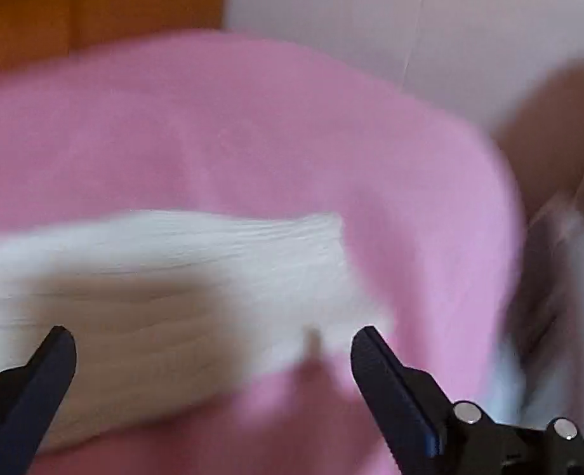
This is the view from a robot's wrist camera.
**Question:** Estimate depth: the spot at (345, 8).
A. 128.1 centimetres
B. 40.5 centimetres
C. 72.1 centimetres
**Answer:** C

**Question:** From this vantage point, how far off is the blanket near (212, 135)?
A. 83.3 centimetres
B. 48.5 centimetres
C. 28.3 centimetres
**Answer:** C

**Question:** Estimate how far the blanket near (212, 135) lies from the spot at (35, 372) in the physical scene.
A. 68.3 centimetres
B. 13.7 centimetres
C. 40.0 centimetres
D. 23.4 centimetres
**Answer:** D

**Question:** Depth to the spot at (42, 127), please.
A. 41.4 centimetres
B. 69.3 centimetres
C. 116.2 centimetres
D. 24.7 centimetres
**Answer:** D

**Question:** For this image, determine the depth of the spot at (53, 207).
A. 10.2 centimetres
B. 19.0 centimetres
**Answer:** B

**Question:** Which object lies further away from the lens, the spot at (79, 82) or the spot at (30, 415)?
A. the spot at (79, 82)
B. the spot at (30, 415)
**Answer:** A

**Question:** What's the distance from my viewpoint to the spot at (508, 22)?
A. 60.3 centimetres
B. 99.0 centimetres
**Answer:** A

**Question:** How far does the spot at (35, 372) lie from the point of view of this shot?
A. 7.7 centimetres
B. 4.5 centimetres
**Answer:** A

